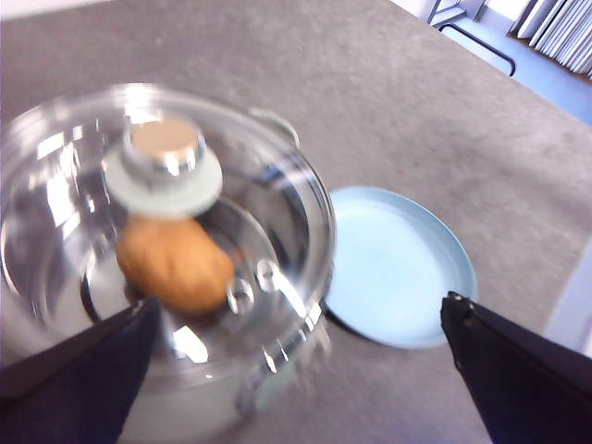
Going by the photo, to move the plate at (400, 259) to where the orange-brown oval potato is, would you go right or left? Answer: left
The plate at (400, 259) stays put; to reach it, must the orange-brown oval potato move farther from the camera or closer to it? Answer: farther
